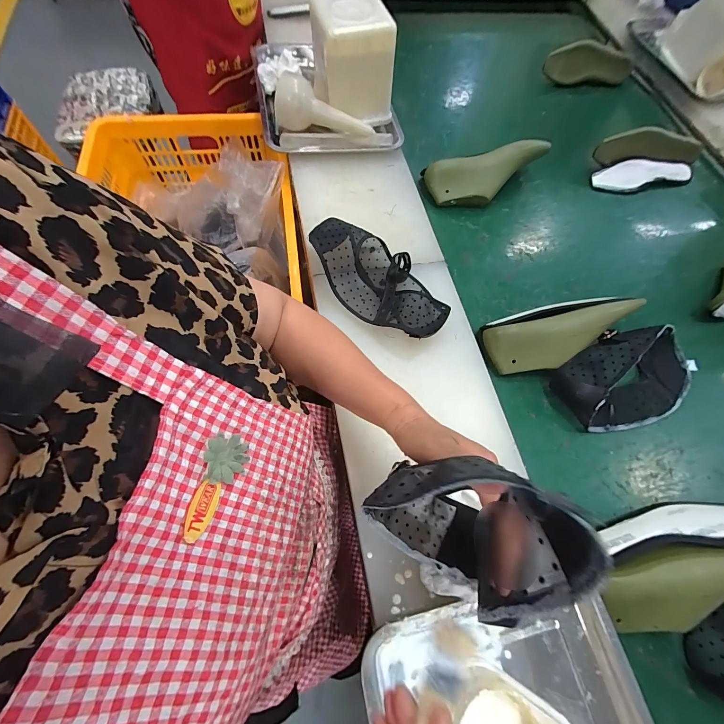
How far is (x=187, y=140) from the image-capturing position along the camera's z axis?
34.09 inches

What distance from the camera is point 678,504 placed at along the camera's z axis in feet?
1.605

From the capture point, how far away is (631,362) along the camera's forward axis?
0.509 metres

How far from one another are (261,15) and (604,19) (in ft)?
3.853

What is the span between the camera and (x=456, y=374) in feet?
1.676

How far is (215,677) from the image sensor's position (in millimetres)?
194

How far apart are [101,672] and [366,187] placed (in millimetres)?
731

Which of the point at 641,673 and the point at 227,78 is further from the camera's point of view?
the point at 227,78

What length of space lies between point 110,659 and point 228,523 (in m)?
0.086

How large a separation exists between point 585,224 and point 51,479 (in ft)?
3.195

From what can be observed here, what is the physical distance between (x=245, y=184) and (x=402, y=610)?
28.12 inches

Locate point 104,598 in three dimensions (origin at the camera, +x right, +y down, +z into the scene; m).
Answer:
(-0.138, 0.127, 0.166)

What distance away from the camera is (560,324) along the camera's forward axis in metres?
0.543

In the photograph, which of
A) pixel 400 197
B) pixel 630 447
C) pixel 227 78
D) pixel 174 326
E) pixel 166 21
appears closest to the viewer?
pixel 174 326

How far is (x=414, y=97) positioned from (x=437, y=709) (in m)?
1.131

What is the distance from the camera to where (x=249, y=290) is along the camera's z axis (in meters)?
0.303

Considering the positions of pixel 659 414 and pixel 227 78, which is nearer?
pixel 659 414

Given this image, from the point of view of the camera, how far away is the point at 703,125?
0.883 metres

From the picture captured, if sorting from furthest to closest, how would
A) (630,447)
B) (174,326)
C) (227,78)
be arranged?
1. (227,78)
2. (630,447)
3. (174,326)

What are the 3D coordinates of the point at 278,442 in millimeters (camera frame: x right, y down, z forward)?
(-73, 70, 274)

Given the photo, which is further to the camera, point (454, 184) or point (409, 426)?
point (454, 184)

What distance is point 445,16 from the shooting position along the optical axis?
111.6 centimetres

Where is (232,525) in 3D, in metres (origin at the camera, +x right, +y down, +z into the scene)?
(-0.097, 0.123, 0.234)
